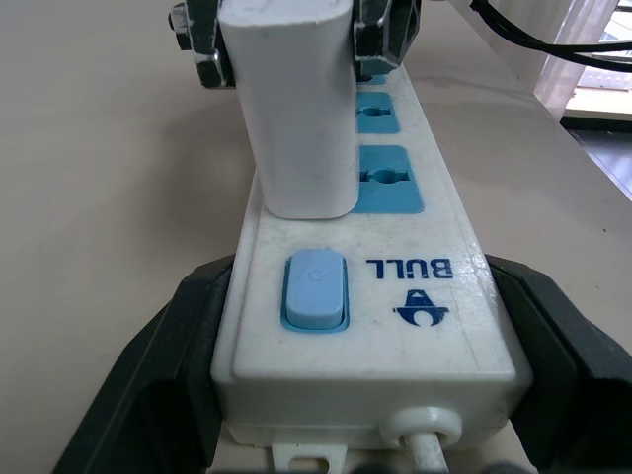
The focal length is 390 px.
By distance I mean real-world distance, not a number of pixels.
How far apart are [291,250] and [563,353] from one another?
54 mm

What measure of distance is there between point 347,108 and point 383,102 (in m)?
0.076

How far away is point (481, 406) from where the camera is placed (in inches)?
2.84

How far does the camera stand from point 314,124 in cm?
7.3

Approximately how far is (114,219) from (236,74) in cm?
8.7

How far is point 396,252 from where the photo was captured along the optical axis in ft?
0.283

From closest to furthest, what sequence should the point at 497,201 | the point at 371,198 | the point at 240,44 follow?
the point at 240,44
the point at 371,198
the point at 497,201

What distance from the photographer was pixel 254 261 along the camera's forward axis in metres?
0.086

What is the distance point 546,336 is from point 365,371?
3.2 cm

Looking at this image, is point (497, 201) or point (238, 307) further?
point (497, 201)

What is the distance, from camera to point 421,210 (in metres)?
0.096

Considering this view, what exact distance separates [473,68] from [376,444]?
0.785 ft

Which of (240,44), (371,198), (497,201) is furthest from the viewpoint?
(497,201)

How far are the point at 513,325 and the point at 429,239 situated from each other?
0.025 m

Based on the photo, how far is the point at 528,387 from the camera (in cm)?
6.8

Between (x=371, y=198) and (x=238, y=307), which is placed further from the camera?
(x=371, y=198)

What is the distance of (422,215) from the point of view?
9.5cm

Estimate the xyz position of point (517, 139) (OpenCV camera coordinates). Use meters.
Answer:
(0.097, -0.048, 0.185)

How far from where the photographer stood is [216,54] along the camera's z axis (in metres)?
0.065

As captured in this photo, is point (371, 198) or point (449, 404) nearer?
point (449, 404)

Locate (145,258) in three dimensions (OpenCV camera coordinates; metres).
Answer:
(-0.053, 0.006, 0.121)

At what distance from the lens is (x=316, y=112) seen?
0.071m

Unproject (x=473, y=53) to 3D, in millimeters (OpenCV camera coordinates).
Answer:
(108, -127, 263)
